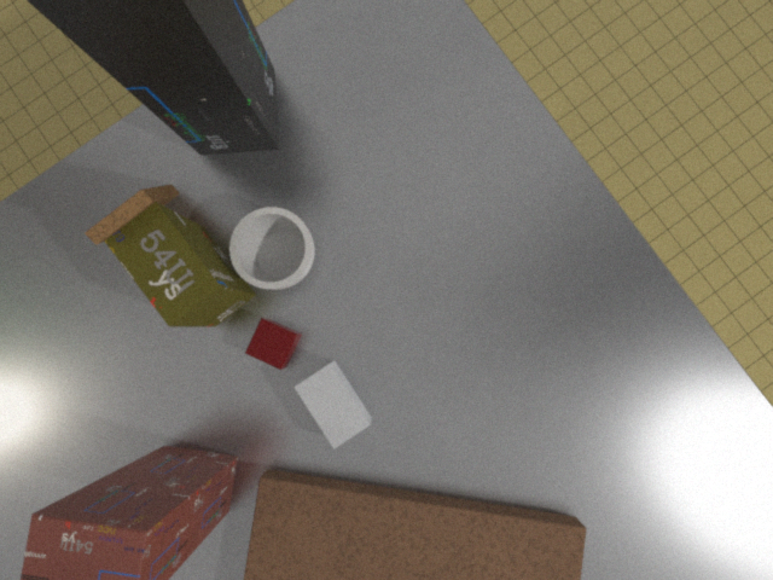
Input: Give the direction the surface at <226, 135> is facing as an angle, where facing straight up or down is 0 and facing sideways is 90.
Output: Approx. 90°
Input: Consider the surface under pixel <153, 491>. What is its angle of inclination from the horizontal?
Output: Approx. 90°
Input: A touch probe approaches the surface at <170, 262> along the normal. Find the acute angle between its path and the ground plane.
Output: Approx. 90°
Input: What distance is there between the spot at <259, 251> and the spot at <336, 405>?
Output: Approx. 13.1 cm
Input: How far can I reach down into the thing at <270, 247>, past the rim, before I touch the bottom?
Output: Approx. 3.6 cm
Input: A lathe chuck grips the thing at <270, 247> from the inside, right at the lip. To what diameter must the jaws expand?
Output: Approx. 4.8 cm
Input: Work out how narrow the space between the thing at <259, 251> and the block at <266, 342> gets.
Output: Approx. 2.2 cm
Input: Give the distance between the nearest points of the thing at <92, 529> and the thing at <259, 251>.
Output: Approx. 12.7 cm
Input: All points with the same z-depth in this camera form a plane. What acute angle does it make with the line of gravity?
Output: Approx. 86°
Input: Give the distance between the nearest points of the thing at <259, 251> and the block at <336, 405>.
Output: Approx. 6.2 cm
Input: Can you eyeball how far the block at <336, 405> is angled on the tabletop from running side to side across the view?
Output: Approx. 57°
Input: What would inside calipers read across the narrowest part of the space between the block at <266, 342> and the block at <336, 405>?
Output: Approx. 1.6 cm
